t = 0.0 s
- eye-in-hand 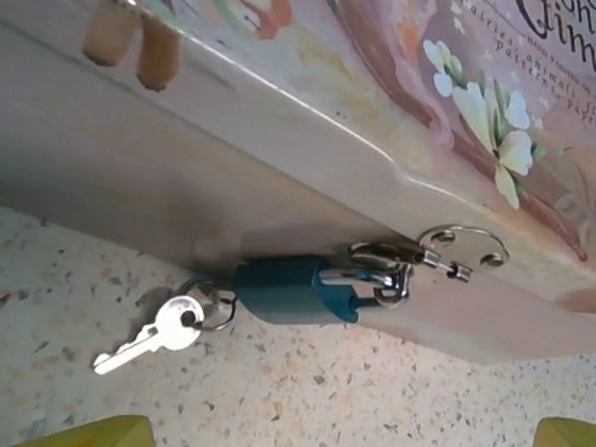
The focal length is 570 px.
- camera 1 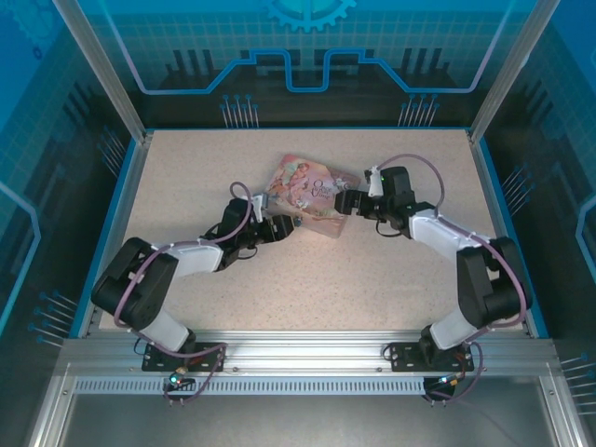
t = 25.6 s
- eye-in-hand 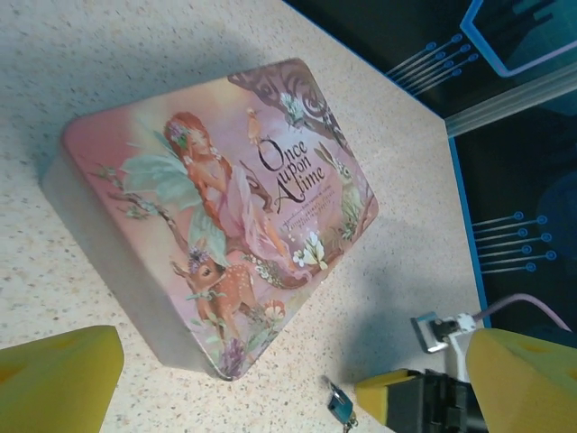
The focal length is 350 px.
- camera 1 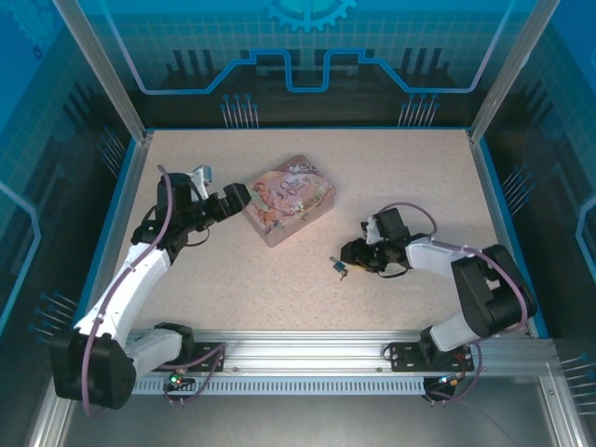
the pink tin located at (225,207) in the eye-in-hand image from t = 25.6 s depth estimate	0.239 m
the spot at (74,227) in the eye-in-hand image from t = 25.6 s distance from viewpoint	0.237 m
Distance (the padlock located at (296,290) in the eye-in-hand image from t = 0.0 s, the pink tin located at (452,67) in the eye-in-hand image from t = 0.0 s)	0.061 m
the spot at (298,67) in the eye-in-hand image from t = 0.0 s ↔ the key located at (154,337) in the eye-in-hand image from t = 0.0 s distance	0.089 m
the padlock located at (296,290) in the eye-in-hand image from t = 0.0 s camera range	0.134 m
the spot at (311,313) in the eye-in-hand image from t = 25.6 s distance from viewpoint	0.389 m
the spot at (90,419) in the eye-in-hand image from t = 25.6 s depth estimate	0.081 m
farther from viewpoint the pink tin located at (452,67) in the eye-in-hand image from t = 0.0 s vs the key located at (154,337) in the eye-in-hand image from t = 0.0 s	the key
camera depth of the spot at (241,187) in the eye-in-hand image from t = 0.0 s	0.109 m
